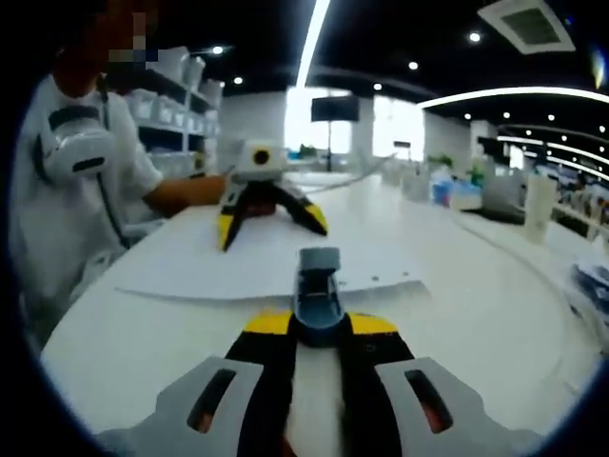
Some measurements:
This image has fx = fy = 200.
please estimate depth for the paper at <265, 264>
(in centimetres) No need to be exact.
Maybe 19 centimetres.
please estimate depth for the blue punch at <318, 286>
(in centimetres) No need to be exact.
Maybe 12 centimetres.
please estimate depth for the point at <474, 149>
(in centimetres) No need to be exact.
Maybe 398 centimetres.
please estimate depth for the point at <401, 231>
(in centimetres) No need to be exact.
Maybe 28 centimetres.
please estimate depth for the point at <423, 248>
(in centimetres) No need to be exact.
Maybe 22 centimetres.
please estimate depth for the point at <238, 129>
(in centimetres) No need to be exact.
Maybe 410 centimetres.
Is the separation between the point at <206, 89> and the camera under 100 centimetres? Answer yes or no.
No.
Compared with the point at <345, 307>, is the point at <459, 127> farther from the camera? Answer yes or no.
Yes.
